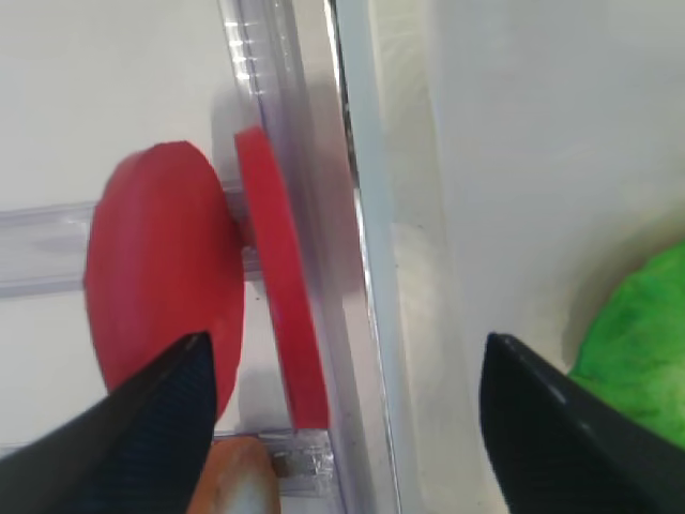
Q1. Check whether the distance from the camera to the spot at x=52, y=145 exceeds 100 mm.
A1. yes

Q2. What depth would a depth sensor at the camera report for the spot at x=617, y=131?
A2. 167 mm

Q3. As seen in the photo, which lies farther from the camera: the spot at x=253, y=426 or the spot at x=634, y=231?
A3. the spot at x=253, y=426

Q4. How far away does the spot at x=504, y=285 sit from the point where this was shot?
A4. 193 mm

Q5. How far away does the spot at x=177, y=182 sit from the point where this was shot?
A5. 138 mm

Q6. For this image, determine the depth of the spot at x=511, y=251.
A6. 187 mm

